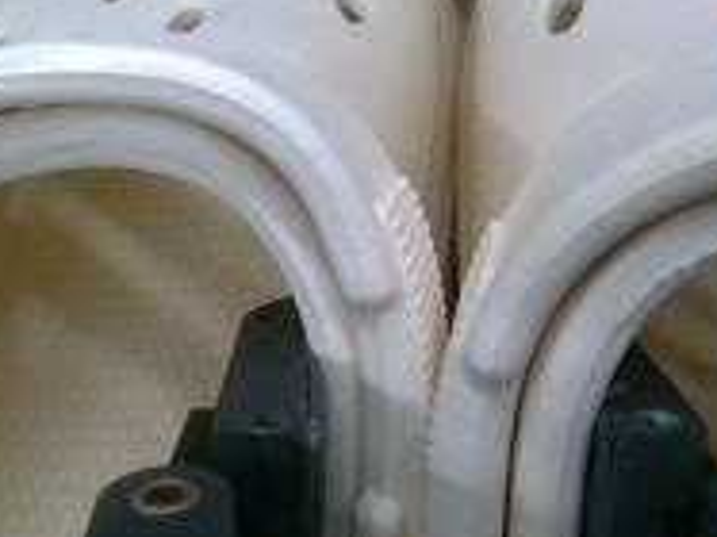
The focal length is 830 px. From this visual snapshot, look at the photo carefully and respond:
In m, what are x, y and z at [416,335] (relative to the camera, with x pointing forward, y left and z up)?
(0.089, -0.006, -0.007)

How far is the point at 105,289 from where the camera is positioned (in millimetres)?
204

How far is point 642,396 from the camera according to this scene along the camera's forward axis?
0.079 meters

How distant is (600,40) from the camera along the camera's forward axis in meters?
0.102

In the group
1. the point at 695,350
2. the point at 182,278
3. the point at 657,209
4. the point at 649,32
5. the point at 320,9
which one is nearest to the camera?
the point at 657,209

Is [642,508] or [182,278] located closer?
[642,508]

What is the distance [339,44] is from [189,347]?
0.348ft

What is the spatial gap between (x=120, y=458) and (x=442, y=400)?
13.2 cm

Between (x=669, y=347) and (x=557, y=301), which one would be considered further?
(x=669, y=347)

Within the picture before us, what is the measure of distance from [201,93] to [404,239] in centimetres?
2.6

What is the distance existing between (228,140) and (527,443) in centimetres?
4.4

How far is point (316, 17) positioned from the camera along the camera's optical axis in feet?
0.390

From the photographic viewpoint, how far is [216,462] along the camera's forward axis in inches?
3.03

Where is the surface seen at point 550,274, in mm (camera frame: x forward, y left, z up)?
(77, -18, -1)

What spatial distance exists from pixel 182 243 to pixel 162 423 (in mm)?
45

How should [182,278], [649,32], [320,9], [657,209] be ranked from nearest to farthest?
[657,209]
[649,32]
[320,9]
[182,278]

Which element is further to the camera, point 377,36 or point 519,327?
point 377,36

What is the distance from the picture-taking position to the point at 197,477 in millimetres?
74

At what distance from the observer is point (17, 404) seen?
19.4 cm

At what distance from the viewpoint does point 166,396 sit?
0.648 ft

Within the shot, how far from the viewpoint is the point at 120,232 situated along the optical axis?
8.12 inches

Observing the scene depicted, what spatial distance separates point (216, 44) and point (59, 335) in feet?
0.397

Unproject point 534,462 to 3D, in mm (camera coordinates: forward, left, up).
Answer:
(80, -17, -19)
